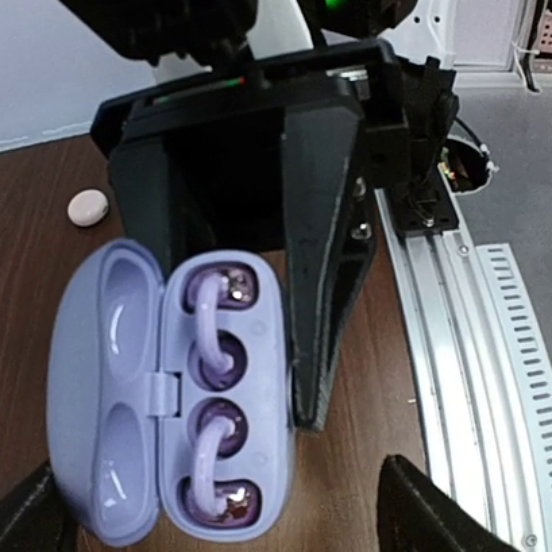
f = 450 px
sideways move to the charging case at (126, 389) (millimeters; use signs: + is right): -21
up-down alignment to the charging case, tool frame (millimeters; use signs: + is down): -25
